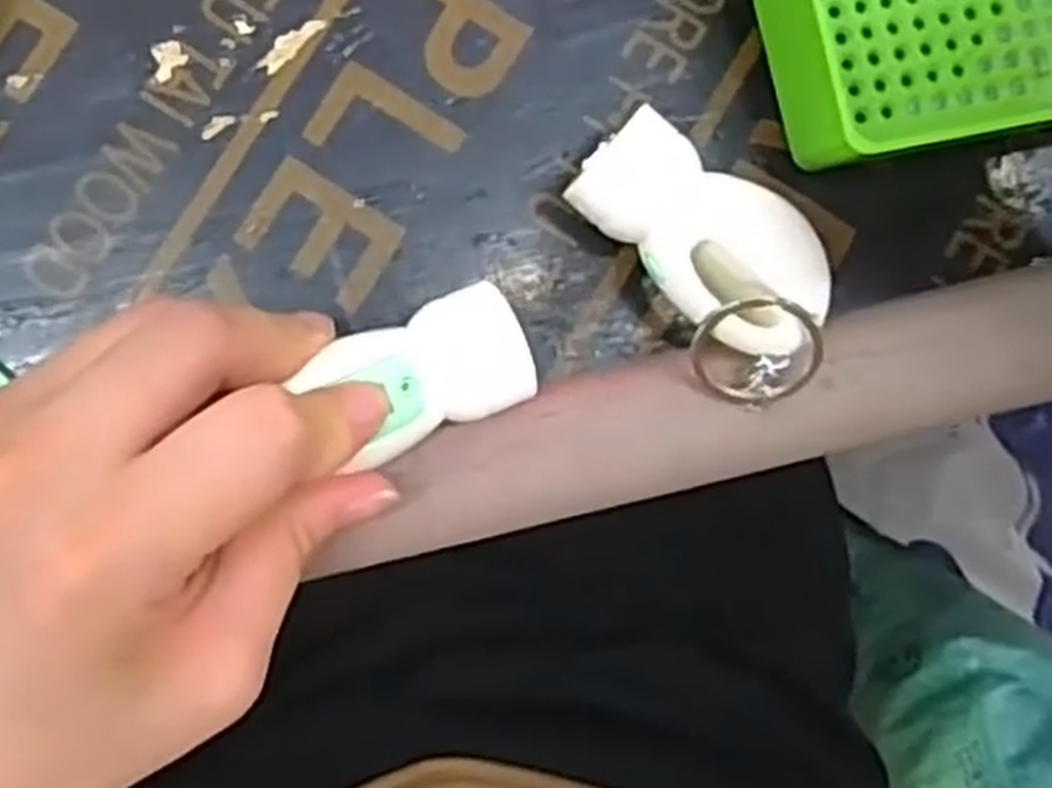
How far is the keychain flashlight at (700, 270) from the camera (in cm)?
25.9
